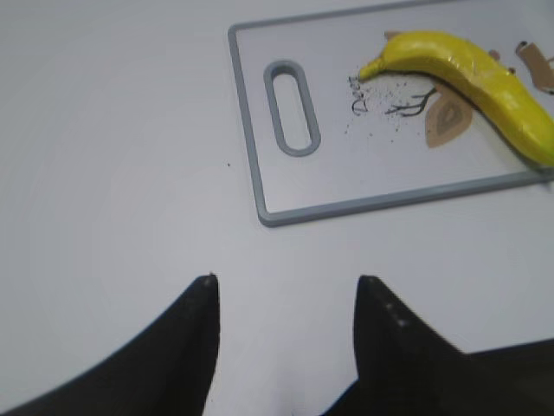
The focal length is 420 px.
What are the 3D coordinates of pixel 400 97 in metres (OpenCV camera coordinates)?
(0.113, -0.091, 0.399)

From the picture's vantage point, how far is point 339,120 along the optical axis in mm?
389

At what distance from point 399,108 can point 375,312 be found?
32.6cm

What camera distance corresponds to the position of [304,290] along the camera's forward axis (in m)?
0.327

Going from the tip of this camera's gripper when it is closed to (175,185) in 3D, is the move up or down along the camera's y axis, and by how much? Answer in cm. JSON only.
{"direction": "up", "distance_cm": 4.0}

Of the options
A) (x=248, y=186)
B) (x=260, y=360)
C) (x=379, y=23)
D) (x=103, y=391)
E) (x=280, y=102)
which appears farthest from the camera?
(x=379, y=23)

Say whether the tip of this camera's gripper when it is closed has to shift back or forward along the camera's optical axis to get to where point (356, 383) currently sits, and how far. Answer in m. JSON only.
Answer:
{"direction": "forward", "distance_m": 0.177}

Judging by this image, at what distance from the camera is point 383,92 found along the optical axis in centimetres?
40.1

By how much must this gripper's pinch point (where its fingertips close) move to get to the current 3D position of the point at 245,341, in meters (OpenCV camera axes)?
(-0.027, 0.074, 0.191)

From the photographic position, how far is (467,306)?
32.1 centimetres

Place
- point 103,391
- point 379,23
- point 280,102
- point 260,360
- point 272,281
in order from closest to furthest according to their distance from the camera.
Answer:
point 103,391
point 260,360
point 272,281
point 280,102
point 379,23

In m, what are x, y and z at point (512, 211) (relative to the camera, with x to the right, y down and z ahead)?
(0.193, 0.013, 0.356)

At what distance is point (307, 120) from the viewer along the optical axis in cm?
39.0

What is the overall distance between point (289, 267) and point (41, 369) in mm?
191

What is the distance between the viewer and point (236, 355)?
1.005 feet

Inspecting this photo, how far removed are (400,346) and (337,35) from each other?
40.4 centimetres

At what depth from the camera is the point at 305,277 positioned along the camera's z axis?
33.1 cm

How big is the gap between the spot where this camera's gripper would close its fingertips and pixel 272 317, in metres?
0.207

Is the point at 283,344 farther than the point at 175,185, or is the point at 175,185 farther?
the point at 175,185

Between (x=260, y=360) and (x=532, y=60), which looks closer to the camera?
(x=260, y=360)

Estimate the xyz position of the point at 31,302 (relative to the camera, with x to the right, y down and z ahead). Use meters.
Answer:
(-0.187, 0.081, 0.324)

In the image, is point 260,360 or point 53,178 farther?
point 53,178

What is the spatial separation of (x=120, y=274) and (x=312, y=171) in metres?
0.176

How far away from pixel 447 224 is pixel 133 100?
30.5 cm

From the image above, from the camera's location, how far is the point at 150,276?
1.088 ft

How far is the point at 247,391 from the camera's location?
29.6 cm

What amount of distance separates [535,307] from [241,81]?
31.3cm
